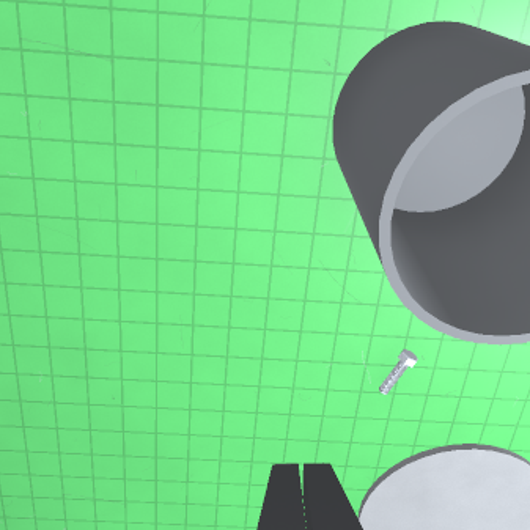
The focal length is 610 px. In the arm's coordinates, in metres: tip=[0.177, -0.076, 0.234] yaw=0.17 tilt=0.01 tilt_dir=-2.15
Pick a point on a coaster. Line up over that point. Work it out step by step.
Coaster: pixel (455, 513)
Where the gripper would land: (270, 192)
Gap right in the picture ~ 0.101 m
Gap up in the picture ~ -0.184 m
Picture right, in the arm's axes = (cos(yaw), sin(yaw)) = (cos(0.17), sin(0.17)) = (0.986, 0.169)
Picture up, in the arm's axes = (-sin(yaw), cos(yaw)) = (-0.169, 0.986)
Move = gap right * picture right + gap up * picture up = 0.101 * (0.986, 0.169) + (-0.184) * (-0.169, 0.986) = (0.131, -0.164) m
Target = tip + move = (0.177, -0.076) + (0.131, -0.164) = (0.308, -0.240) m
Distance to move = sqrt(0.131**2 + (-0.164)**2) = 0.210 m
Lined up to begin with (within 0.02 m)? 0.210 >= 0.02, so no
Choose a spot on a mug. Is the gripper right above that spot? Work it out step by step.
Mug: pixel (521, 165)
Where the gripper would land: (270, 192)
Gap right in the picture ~ 0.094 m
Gap up in the picture ~ 0.014 m
Picture right, in the arm's axes = (cos(yaw), sin(yaw)) = (cos(0.17), sin(0.17)) = (0.986, 0.169)
Picture up, in the arm's axes = (-sin(yaw), cos(yaw)) = (-0.169, 0.986)
Move = gap right * picture right + gap up * picture up = 0.094 * (0.986, 0.169) + 0.014 * (-0.169, 0.986) = (0.090, 0.030) m
Target = tip + move = (0.177, -0.076) + (0.090, 0.030) = (0.267, -0.046) m
Distance to move = sqrt(0.090**2 + 0.030**2) = 0.095 m
Lined up (within 0.02 m)? 0.095 >= 0.02, so no
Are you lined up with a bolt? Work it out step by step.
Bolt: pixel (398, 370)
Where the gripper would land: (270, 192)
Gap right in the picture ~ 0.060 m
Gap up in the picture ~ -0.086 m
Picture right, in the arm's axes = (cos(yaw), sin(yaw)) = (cos(0.17), sin(0.17)) = (0.986, 0.169)
Picture up, in the arm's axes = (-sin(yaw), cos(yaw)) = (-0.169, 0.986)
Move = gap right * picture right + gap up * picture up = 0.060 * (0.986, 0.169) + (-0.086) * (-0.169, 0.986) = (0.074, -0.075) m
Target = tip + move = (0.177, -0.076) + (0.074, -0.075) = (0.251, -0.151) m
Distance to move = sqrt(0.074**2 + (-0.075)**2) = 0.105 m
Lined up (within 0.02 m)? 0.105 >= 0.02, so no
